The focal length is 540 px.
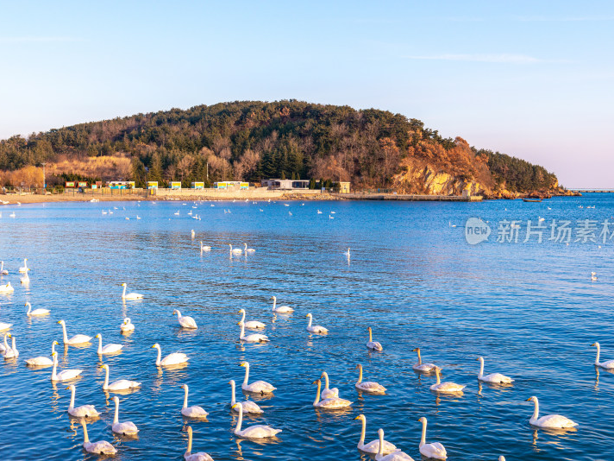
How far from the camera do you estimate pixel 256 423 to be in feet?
51.2

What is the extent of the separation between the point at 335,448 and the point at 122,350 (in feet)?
36.5

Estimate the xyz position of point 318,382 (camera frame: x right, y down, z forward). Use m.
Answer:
(0.36, 4.67, 16.70)

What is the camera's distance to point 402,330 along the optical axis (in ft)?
81.8

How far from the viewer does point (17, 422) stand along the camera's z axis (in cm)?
1557

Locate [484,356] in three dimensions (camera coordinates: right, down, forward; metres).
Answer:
(6.99, 4.95, 21.32)

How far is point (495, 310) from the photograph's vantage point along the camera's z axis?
28857 millimetres

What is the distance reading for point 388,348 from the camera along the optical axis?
2238 centimetres

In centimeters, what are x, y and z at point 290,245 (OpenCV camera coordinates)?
(-181, 164, 5848)

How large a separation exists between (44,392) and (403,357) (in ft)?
42.0

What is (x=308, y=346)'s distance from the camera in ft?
74.0

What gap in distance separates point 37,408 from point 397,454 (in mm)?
10859

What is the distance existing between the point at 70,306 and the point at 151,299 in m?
4.23

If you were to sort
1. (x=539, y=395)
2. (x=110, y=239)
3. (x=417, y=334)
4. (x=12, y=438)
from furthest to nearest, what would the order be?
1. (x=110, y=239)
2. (x=417, y=334)
3. (x=539, y=395)
4. (x=12, y=438)

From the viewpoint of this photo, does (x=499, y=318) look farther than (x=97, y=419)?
Yes

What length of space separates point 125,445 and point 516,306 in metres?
22.6

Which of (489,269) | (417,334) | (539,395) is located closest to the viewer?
(539,395)

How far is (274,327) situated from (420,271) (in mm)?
19639

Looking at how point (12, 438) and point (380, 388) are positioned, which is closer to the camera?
point (12, 438)

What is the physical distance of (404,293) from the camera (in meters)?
33.5

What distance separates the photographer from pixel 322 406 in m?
16.5

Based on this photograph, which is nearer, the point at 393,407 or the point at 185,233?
the point at 393,407

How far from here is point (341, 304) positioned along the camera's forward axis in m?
30.3
